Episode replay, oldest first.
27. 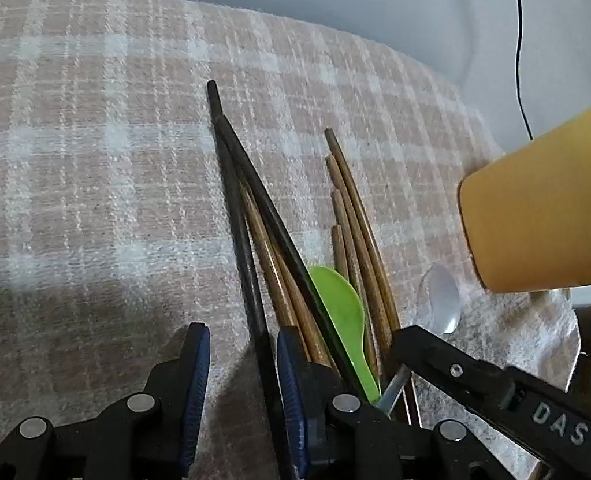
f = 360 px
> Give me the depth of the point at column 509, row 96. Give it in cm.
32.9 cm
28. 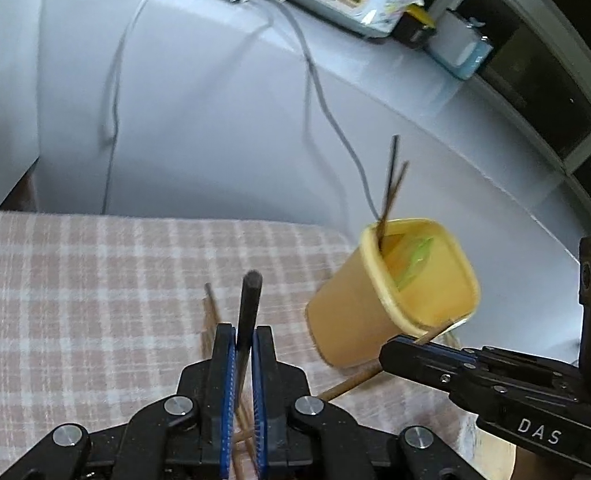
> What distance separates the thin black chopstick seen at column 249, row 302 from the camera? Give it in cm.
10.9 cm
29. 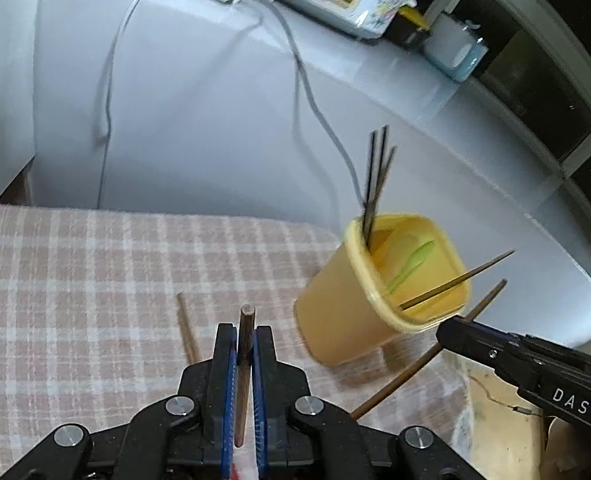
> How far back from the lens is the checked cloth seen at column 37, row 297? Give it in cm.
25.0 cm
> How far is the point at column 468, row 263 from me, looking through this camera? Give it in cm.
55.2 cm
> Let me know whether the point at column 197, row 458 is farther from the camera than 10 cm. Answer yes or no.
no
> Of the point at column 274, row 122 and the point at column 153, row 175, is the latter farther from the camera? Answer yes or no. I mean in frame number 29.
yes
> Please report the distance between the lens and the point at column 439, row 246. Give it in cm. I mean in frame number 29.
36.7 cm
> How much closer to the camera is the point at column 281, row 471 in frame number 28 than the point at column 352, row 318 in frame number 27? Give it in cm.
7.8 cm
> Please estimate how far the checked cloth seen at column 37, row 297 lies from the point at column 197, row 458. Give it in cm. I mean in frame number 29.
27.9 cm
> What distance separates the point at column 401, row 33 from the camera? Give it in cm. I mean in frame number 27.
30.0 cm
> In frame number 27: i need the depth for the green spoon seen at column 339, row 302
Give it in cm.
14.2 cm
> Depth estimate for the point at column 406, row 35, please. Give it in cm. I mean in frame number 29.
69.8 cm
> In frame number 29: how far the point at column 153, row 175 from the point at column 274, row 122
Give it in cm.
20.5 cm
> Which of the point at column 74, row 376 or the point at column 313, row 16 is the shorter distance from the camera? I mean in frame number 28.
the point at column 74, row 376
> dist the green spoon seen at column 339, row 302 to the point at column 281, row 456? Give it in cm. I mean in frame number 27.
6.7 cm
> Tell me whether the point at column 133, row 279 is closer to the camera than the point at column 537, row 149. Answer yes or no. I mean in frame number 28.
yes
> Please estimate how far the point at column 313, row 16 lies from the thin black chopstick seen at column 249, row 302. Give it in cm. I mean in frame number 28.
53.8 cm
